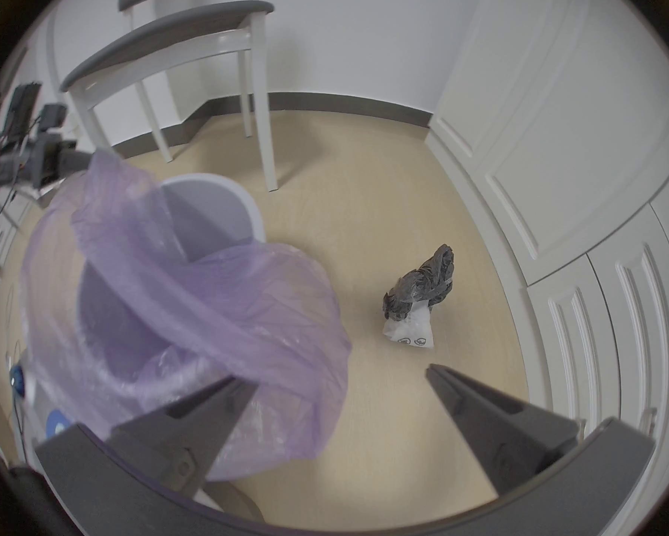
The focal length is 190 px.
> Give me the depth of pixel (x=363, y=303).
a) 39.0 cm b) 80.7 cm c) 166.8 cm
a) 39.0 cm
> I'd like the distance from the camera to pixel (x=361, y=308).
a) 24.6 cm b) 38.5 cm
b) 38.5 cm
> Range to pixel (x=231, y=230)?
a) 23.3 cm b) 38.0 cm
a) 23.3 cm
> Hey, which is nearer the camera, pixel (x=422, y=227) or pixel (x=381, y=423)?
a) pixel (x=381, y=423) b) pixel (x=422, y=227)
a) pixel (x=381, y=423)
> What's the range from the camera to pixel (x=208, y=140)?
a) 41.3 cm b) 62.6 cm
b) 62.6 cm
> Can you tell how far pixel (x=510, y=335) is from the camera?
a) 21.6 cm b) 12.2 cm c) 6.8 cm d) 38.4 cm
d) 38.4 cm
